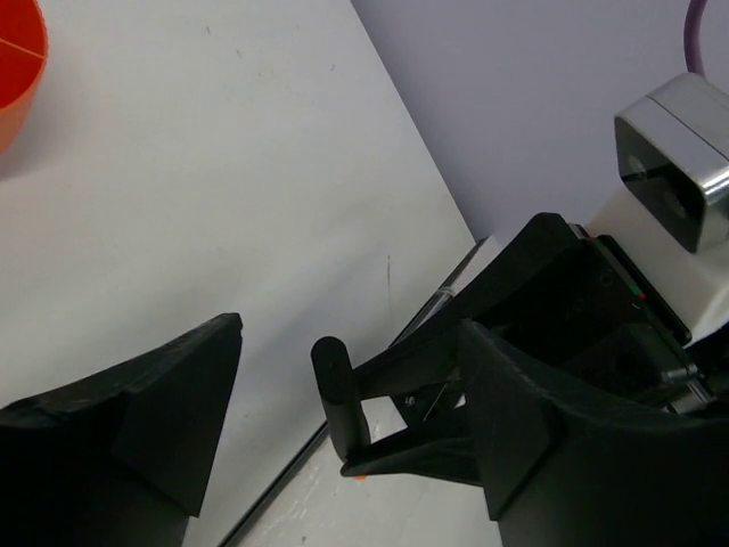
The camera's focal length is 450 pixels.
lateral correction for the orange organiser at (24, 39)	left by 199 mm
